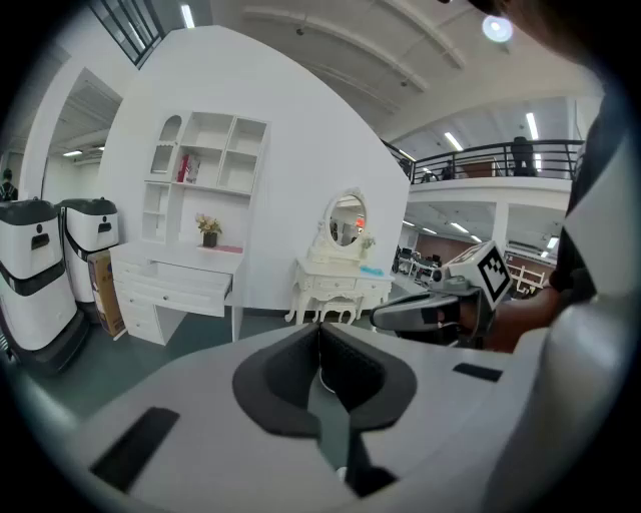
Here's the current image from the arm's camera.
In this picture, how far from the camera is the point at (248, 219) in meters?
1.15
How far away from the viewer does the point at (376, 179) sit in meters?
1.69
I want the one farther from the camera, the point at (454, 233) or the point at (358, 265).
point at (454, 233)
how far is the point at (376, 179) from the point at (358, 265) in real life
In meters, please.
1.07
